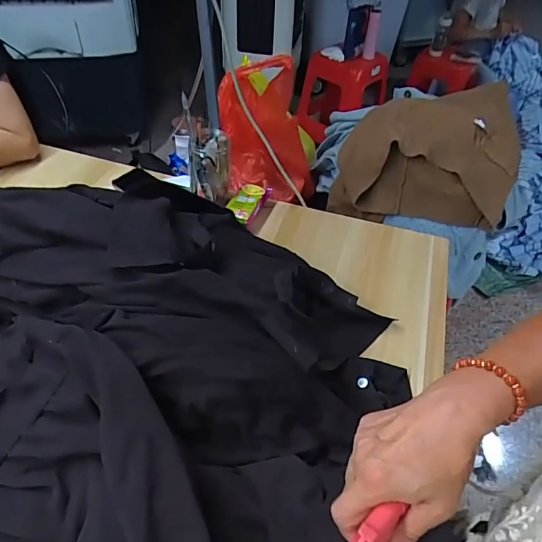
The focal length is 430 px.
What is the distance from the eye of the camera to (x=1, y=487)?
0.430m

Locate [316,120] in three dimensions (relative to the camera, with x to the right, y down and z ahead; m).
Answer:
(0.231, -0.772, 2.194)

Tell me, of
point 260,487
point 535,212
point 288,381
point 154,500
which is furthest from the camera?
point 535,212

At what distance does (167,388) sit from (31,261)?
28.7cm

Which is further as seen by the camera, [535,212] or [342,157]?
[535,212]

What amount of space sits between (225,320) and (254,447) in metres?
0.148

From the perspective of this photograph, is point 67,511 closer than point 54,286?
Yes

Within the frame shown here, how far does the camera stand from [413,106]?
0.906 m

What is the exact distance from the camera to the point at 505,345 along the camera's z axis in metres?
0.355

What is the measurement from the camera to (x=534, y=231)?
182.4 cm

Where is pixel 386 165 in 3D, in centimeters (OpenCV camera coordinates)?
(24.2, -22.2, 89.8)

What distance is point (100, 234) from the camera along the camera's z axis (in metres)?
0.569

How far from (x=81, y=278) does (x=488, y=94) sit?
0.966 m

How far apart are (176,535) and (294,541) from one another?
13.0cm

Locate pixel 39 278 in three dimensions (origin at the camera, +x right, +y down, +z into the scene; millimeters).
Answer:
(-308, 11, 570)

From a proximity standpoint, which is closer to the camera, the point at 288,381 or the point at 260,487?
the point at 260,487

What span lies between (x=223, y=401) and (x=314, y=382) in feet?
0.387

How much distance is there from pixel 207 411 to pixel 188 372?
0.160 ft

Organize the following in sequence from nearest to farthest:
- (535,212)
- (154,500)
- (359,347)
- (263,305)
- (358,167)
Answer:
(154,500) < (263,305) < (359,347) < (358,167) < (535,212)

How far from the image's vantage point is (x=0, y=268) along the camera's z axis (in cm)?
60.6

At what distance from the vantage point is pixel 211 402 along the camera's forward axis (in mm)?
469

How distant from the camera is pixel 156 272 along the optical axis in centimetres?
54.8

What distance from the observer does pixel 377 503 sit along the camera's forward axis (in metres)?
0.305
